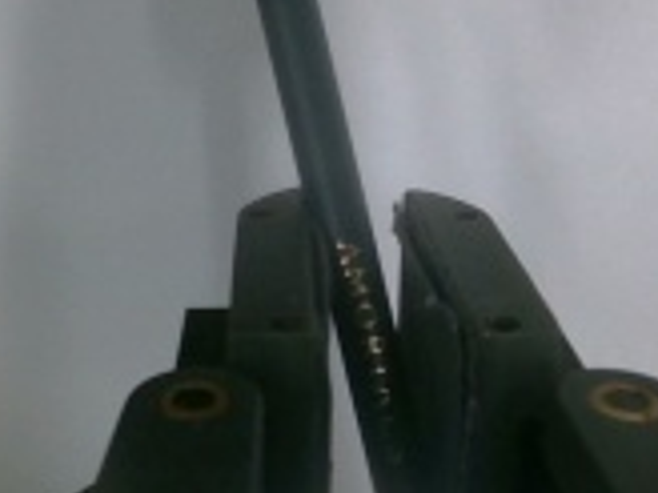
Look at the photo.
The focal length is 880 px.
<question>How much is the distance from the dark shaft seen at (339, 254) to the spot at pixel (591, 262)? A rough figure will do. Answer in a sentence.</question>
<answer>Between the dark shaft seen at (339, 254) and the spot at pixel (591, 262), the distance is 3 inches.</answer>
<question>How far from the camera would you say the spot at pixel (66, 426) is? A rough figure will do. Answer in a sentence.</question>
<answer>Looking through the camera, the spot at pixel (66, 426) is about 6 inches away.</answer>
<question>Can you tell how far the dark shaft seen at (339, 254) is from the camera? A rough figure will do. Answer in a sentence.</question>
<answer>From the viewpoint of this photo, the dark shaft seen at (339, 254) is 4 inches away.</answer>
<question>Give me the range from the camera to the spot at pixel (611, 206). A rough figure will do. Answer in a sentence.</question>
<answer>The z-distance from the camera to the spot at pixel (611, 206) is 6 inches.</answer>
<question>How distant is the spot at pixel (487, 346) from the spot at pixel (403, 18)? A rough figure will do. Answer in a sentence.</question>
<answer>The spot at pixel (403, 18) and the spot at pixel (487, 346) are 4 inches apart.</answer>
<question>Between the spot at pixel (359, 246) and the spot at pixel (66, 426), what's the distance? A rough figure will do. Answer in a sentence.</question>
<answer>The straight-line distance between the spot at pixel (359, 246) and the spot at pixel (66, 426) is 3 inches.</answer>
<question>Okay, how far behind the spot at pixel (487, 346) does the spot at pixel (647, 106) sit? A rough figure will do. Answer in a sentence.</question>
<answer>How much farther the spot at pixel (647, 106) is than the spot at pixel (487, 346) from the camera: 4 inches.</answer>
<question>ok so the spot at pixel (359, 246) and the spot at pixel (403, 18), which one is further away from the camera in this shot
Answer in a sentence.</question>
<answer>For the spot at pixel (359, 246) versus the spot at pixel (403, 18), the deeper object is the spot at pixel (403, 18).</answer>
